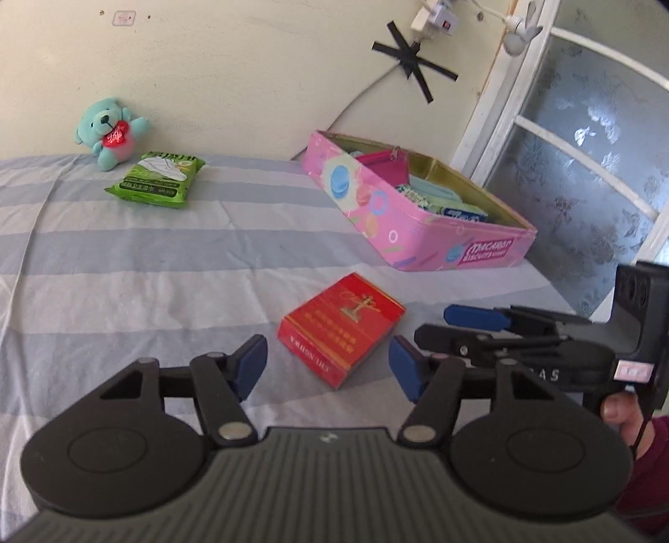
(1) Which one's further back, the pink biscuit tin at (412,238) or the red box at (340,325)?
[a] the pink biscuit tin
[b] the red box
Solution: a
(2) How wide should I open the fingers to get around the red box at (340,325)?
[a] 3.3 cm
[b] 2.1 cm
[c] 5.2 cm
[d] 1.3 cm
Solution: c
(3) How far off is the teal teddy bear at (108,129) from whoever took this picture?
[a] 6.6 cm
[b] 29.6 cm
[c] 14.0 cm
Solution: b
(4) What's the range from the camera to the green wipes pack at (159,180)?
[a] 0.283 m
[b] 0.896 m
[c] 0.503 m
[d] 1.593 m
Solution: a
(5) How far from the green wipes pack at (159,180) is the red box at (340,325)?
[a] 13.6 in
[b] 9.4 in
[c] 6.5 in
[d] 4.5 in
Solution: b
